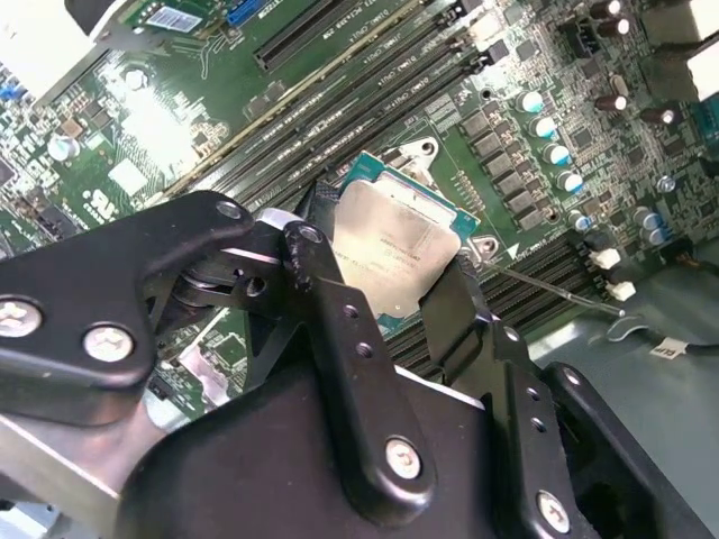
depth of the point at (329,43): 17.7 centimeters
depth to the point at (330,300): 8.9 centimeters
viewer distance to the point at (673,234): 21.5 centimeters
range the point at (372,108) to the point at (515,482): 15.2 centimeters
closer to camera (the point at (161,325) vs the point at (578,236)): the point at (161,325)
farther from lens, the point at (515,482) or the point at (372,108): the point at (372,108)
